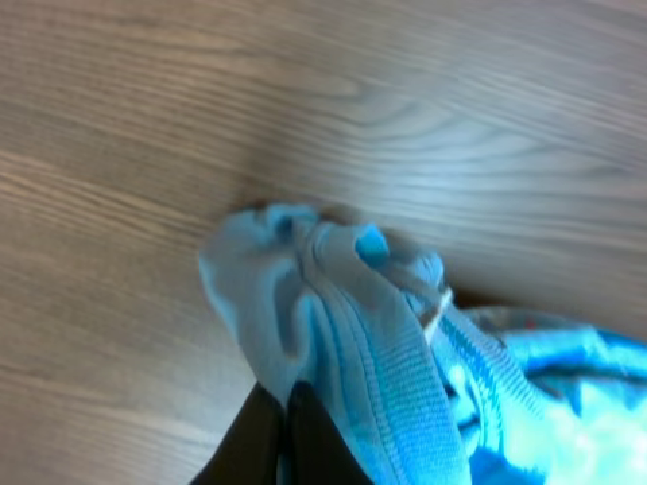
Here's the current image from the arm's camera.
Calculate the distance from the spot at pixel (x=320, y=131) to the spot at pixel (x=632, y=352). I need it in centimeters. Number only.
25.9

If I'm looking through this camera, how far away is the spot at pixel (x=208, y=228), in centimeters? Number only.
31.4

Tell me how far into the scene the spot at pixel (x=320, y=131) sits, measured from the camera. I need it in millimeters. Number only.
305

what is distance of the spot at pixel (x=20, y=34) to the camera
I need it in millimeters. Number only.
292

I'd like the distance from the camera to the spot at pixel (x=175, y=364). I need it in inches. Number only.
13.0

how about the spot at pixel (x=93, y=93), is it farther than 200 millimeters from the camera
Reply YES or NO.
YES.

